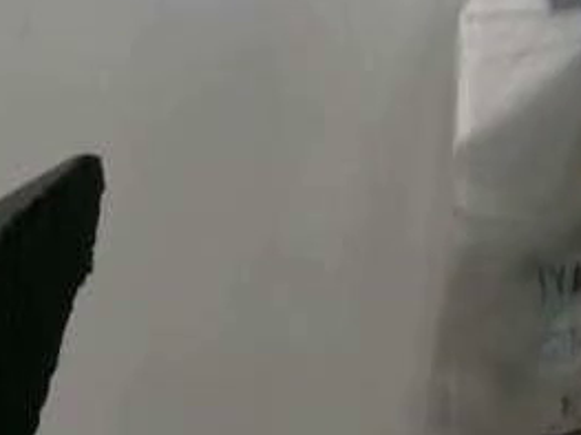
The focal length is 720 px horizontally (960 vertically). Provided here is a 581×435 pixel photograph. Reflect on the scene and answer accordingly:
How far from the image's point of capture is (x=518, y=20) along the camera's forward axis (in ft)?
1.30

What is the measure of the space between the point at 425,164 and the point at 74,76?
0.727 ft

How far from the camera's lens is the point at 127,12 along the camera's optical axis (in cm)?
42.3

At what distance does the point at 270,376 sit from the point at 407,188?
138 mm

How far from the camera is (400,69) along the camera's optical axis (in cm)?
44.0

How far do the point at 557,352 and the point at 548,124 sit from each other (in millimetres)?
106

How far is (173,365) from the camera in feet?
1.63

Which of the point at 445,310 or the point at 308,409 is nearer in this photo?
the point at 445,310

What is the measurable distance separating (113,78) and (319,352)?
194mm

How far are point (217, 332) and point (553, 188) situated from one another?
0.23 meters

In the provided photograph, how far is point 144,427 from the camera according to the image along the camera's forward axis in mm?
512

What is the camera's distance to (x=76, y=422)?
50.9 centimetres

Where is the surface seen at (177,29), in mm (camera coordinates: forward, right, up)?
(427, -67, 84)

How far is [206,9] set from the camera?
0.42 metres

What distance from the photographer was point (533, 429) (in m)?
0.45

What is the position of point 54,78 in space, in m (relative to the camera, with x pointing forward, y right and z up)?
(0.434, -0.141, 0.063)

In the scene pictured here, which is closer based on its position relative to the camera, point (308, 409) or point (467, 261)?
point (467, 261)

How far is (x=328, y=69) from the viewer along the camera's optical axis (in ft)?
1.44

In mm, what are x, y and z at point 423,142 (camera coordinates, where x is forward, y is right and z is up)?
(455, 85, 36)

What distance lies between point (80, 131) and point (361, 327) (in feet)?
0.68
